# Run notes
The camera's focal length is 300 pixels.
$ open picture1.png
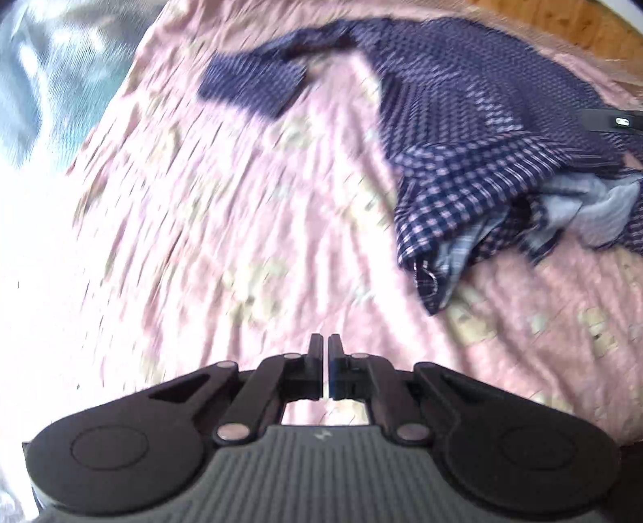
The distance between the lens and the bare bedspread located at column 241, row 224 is 263 mm.
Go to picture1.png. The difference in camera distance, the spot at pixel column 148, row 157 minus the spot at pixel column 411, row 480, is 272 mm.
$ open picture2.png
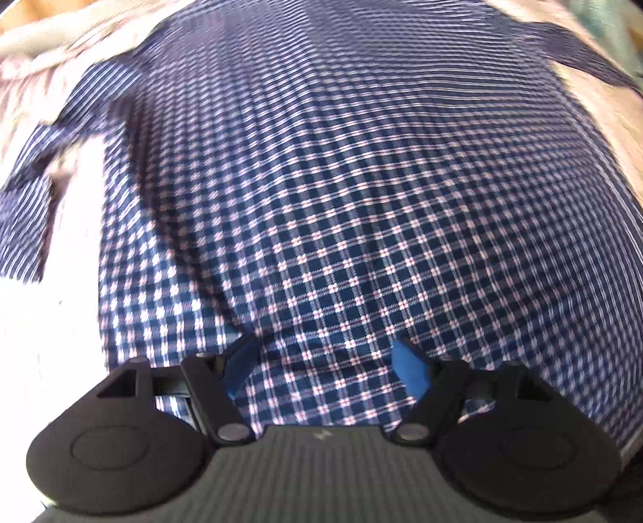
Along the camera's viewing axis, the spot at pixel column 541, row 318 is 161 mm out.
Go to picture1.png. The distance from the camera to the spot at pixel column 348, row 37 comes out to 352 mm.
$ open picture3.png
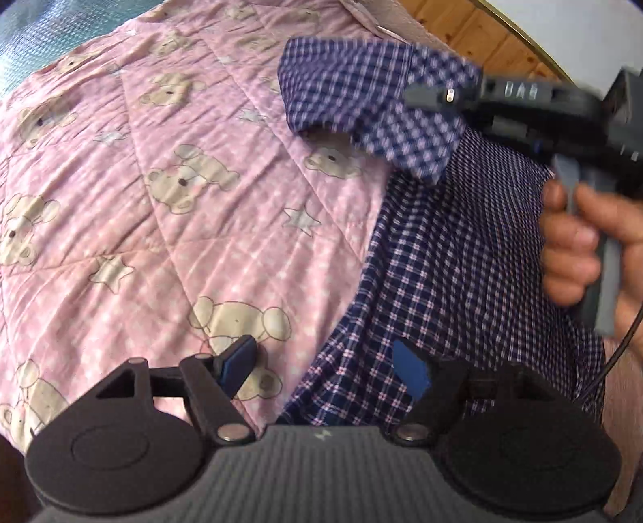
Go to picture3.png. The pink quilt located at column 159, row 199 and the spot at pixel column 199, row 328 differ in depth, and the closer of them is the spot at pixel column 199, row 328.
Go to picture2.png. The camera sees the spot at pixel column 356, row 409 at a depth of 153 mm.
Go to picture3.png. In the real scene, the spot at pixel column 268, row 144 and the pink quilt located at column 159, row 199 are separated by 107 mm, point to point.
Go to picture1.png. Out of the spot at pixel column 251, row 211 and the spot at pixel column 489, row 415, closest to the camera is the spot at pixel column 489, row 415.
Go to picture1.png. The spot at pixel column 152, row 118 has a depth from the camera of 350 mm.
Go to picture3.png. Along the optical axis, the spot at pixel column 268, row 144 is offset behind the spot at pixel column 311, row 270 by 41 mm.
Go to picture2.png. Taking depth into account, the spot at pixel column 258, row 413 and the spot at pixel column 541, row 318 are 190 mm apart.
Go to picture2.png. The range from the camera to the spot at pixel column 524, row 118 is 222 mm.
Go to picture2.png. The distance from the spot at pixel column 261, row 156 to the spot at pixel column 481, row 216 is 161 mm.
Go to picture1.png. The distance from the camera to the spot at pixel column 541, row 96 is 326 mm.
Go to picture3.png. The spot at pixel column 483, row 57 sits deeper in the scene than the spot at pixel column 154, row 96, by 224 mm.
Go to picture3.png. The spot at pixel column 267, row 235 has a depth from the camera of 210 mm.
